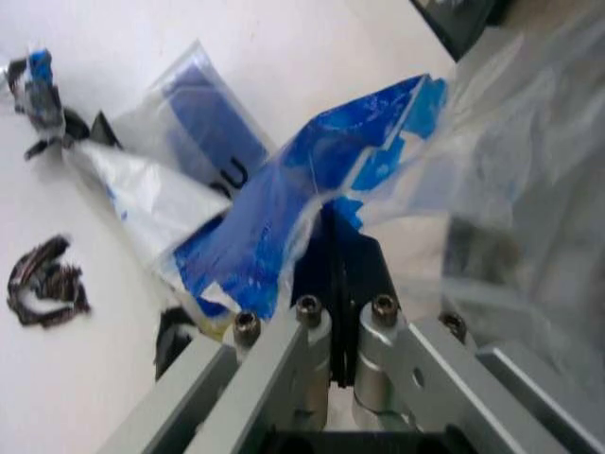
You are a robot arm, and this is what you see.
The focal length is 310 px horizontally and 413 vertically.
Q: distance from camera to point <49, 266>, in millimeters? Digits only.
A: 295
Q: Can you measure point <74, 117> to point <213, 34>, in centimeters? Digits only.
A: 18.2
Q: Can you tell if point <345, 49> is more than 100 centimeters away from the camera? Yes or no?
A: No
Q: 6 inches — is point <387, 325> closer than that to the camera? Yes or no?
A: Yes
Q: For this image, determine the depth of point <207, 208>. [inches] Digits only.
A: 10.2
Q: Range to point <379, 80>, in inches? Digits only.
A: 20.4
